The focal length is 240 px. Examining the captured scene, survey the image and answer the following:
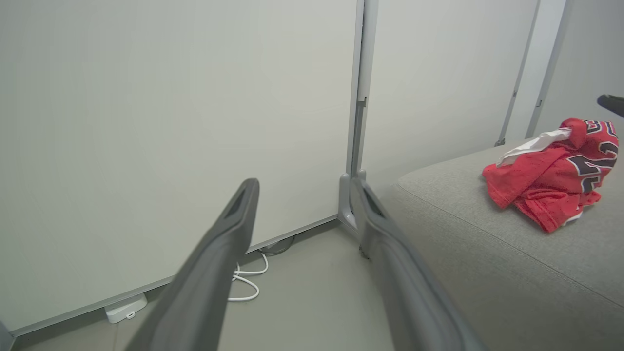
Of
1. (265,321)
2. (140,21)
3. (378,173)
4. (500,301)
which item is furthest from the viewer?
(378,173)

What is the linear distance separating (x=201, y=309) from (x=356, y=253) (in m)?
0.83

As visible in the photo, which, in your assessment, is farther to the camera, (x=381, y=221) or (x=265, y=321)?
(x=265, y=321)

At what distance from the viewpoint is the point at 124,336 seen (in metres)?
0.56

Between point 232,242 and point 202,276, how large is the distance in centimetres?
1.5

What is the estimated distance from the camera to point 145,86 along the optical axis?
1.529 ft

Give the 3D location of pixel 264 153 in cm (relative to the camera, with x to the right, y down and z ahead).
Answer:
(-13.0, -4.3, 65.7)

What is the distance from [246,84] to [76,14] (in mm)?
317

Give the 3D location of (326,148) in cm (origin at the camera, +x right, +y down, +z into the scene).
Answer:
(4.9, -6.4, 76.9)

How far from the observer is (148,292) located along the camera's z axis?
679 millimetres

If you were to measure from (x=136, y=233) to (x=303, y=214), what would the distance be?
471mm

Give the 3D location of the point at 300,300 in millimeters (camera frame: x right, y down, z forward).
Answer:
(-31, 370, 661)

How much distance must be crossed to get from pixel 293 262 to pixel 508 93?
1401 mm

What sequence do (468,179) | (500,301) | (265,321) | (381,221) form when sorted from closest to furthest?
1. (381,221)
2. (500,301)
3. (468,179)
4. (265,321)

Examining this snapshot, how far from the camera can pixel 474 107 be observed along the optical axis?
1.12 meters

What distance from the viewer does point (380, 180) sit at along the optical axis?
0.97m

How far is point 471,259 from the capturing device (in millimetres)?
407

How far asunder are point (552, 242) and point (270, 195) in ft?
2.02

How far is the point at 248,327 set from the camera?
591mm

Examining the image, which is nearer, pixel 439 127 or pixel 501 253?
pixel 501 253

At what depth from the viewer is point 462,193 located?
0.49 meters

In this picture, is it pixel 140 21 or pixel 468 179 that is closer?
pixel 140 21

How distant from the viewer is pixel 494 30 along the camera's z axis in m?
0.98
